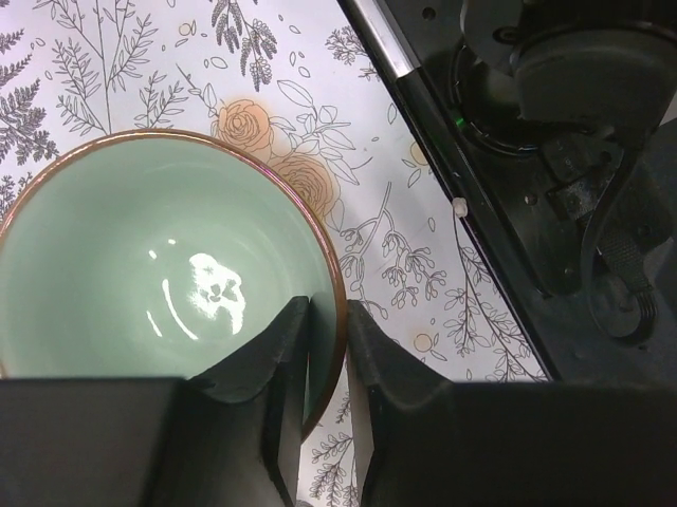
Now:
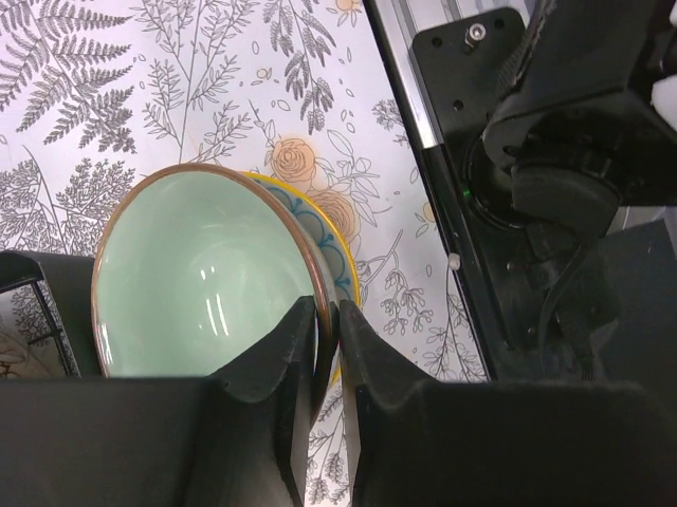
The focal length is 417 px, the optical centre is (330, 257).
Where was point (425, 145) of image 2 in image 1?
[399, 73]
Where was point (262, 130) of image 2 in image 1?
[200, 98]
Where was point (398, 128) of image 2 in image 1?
[361, 59]
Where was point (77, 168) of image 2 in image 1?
[0, 190]
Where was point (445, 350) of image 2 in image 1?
[469, 313]
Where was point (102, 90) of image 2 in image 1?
[4, 91]
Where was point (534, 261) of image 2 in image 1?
[558, 186]
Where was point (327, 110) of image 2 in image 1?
[271, 57]
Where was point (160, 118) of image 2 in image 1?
[79, 111]
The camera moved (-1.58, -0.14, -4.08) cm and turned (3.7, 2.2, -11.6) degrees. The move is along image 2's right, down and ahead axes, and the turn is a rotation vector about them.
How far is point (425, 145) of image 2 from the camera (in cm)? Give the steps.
Match in image 1: (399, 73)
Lens distortion: small
Without the rotation = (399, 73) rotated by (-3.7, -2.2, 11.6) degrees = (413, 121)
Disparity in y = 121 - 145 = -24 px
Pixels from centre = 121 - 257 = -136 px
Depth = (focal length * move down - pixels from centre * move ahead) / disparity = (417 * (-0.14) - (-136) * (-4.08)) / (-24) = (-58.38 - 554.88) / (-24) = -613.26 / (-24) = 25.6 cm
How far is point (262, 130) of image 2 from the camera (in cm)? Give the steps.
Match in image 1: (200, 98)
Lens distortion: small
Without the rotation = (200, 98) rotated by (-3.7, -2.2, 11.6) degrees = (217, 102)
Disparity in x = 217 - 262 = -45 px
Pixels from centre = 217 - 330 = -113 px
Depth = (focal length * move right - pixels from centre * move ahead) / disparity = (417 * (-1.58) - (-113) * (-4.08)) / (-45) = (-658.86 - 461.04) / (-45) = -1119.9 / (-45) = 24.9 cm
